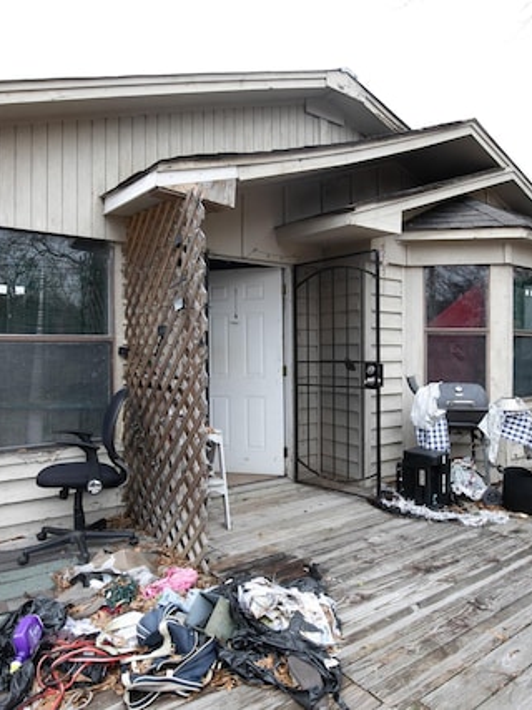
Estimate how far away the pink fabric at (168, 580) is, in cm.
275.6
